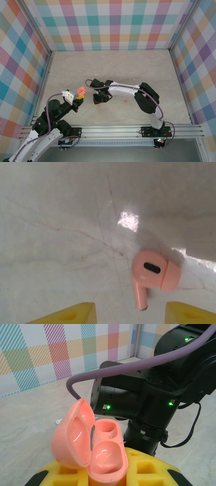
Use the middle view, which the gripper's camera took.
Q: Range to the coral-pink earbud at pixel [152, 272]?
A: About 108 millimeters from the camera.
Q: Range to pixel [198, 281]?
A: About 116 millimeters from the camera.
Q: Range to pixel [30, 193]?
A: About 132 millimeters from the camera.
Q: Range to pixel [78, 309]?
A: About 86 millimeters from the camera.
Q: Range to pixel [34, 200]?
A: About 133 millimeters from the camera.
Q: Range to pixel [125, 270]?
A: About 129 millimeters from the camera.
